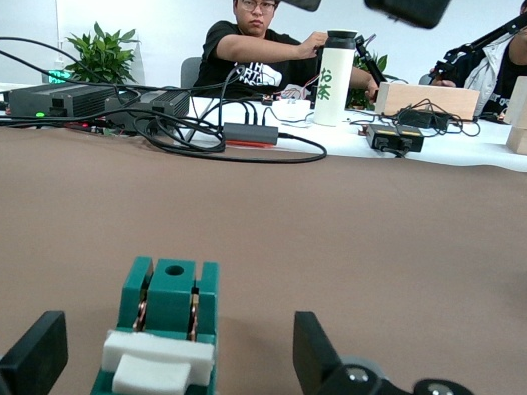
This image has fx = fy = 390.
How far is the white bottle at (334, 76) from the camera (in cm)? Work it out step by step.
Real size ≈ 7.1 cm
Edges: (319, 74), (349, 79)
Size in pixels = sqrt((349 - 319)^2 + (79 - 74)^2) = 30 px
Distance = focal length * real size / size in pixels = 390 * 7.1 / 30 = 92.3 cm
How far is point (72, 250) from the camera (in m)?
0.29
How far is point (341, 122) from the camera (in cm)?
100.0
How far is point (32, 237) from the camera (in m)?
0.30
